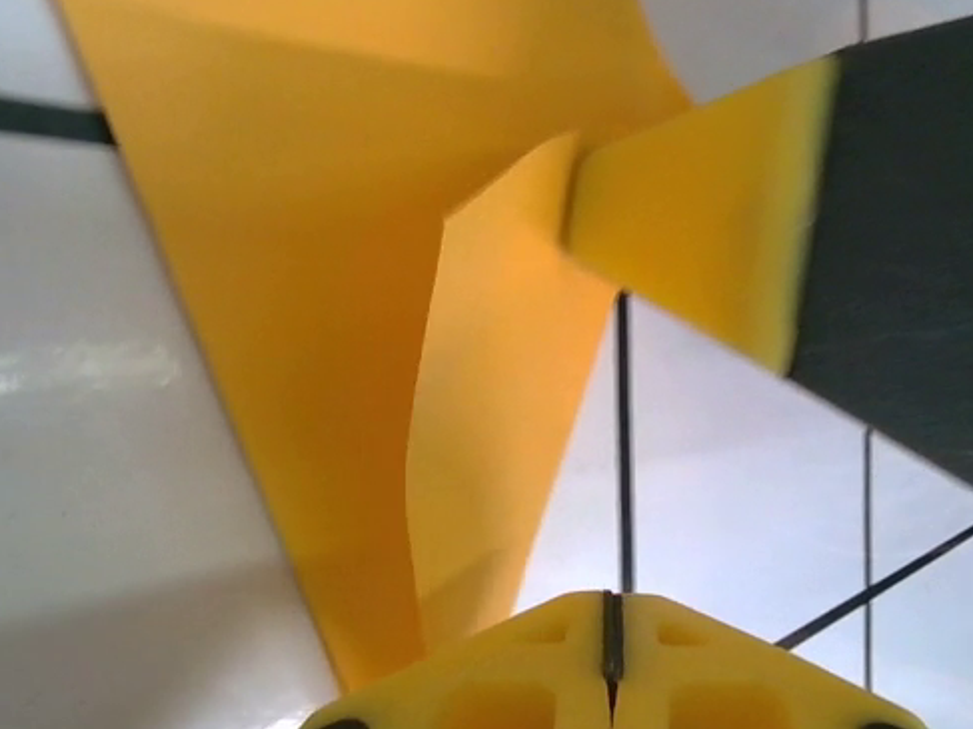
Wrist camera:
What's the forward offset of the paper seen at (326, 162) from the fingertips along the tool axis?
33mm

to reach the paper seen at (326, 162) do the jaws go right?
no

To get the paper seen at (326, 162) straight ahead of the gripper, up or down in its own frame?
up

